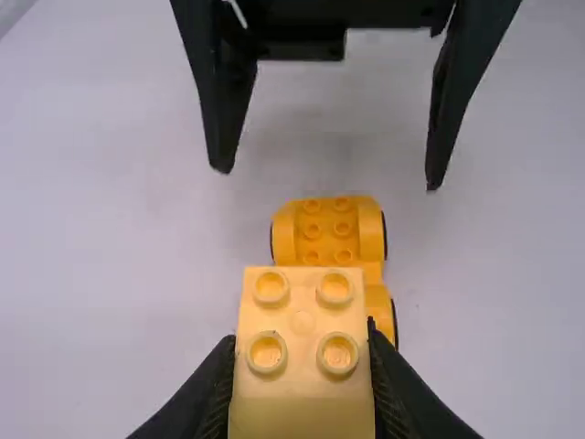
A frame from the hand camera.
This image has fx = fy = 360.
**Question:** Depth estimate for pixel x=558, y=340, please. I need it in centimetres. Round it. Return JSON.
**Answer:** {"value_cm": 16}

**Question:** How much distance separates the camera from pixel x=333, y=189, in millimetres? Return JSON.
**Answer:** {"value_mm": 229}

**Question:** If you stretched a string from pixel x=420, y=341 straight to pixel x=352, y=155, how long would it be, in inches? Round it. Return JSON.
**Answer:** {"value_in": 5}

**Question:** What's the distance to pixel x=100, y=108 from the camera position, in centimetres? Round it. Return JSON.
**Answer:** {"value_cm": 32}

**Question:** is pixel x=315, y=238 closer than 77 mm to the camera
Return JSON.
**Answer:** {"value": false}

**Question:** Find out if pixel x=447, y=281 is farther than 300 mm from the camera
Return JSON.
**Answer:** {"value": false}

